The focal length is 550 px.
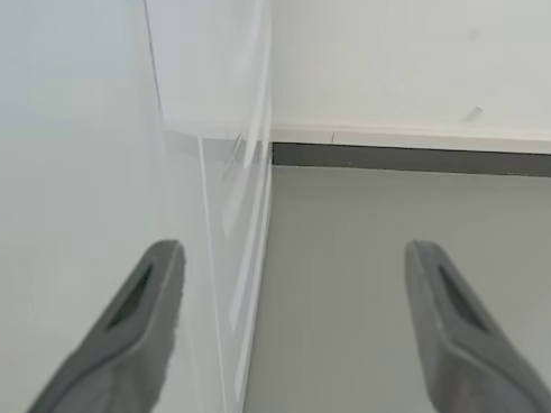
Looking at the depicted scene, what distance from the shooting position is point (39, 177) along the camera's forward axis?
8.91 inches

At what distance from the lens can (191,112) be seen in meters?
0.251

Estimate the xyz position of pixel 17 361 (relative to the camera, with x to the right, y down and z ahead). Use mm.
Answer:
(-145, 87, 308)

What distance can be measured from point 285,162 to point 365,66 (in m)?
0.211

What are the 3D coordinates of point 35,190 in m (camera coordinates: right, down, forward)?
(-0.099, -0.007, 0.230)

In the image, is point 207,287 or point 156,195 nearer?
point 156,195

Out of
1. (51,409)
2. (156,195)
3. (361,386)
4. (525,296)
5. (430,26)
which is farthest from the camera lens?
(430,26)

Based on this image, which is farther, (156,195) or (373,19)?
(373,19)

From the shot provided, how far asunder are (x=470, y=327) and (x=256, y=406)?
531mm

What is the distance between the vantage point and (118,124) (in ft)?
0.684

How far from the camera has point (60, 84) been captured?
200 mm

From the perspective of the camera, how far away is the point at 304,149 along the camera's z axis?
3.040 feet

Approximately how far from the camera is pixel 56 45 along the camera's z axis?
7.53 inches

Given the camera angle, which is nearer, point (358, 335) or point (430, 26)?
point (358, 335)

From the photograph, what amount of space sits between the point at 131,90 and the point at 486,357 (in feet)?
0.520

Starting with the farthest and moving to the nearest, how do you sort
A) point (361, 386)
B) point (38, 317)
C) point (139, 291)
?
point (361, 386)
point (38, 317)
point (139, 291)

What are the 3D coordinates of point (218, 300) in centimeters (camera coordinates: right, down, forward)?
(-3.5, 5.7, 33.6)

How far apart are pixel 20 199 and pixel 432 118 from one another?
739 millimetres

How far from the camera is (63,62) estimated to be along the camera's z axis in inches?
7.67

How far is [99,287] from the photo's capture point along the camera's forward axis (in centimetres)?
26.5

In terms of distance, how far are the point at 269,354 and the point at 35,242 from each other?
42.8 centimetres

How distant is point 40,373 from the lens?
1.030ft

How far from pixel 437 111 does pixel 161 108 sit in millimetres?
723
